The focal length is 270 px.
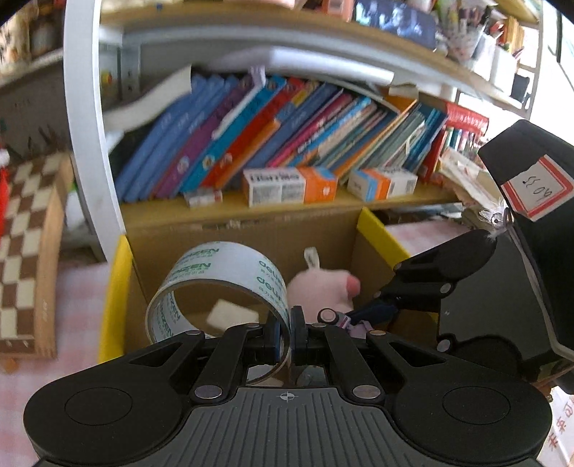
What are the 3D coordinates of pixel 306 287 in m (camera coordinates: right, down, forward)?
(0.017, 0.046, 0.231)

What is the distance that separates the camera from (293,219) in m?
0.247

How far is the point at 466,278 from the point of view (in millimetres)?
121

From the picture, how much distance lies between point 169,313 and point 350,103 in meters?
0.413

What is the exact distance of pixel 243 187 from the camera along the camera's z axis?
16.17 inches

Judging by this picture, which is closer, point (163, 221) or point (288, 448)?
point (288, 448)

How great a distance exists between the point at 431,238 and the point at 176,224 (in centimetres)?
43.6

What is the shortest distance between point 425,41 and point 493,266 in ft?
1.309

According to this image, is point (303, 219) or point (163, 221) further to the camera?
point (163, 221)

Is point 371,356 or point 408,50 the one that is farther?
point 408,50

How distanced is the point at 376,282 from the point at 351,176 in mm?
263

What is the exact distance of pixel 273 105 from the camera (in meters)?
0.375

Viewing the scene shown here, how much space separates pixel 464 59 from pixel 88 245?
2.378ft

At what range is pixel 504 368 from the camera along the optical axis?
6.7 cm

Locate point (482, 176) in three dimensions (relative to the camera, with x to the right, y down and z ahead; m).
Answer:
(0.425, -0.131, 0.469)

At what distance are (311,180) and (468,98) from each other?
0.703 metres

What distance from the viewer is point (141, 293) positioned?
0.730 ft

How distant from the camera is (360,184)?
0.452 meters

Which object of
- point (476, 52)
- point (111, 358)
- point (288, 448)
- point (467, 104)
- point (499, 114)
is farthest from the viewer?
point (467, 104)

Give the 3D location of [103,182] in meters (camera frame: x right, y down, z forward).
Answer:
(-0.221, -0.064, 0.267)

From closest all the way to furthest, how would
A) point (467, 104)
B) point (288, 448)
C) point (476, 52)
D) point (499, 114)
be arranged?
point (288, 448) → point (476, 52) → point (499, 114) → point (467, 104)

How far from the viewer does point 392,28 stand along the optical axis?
293 mm

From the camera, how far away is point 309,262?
0.849 ft
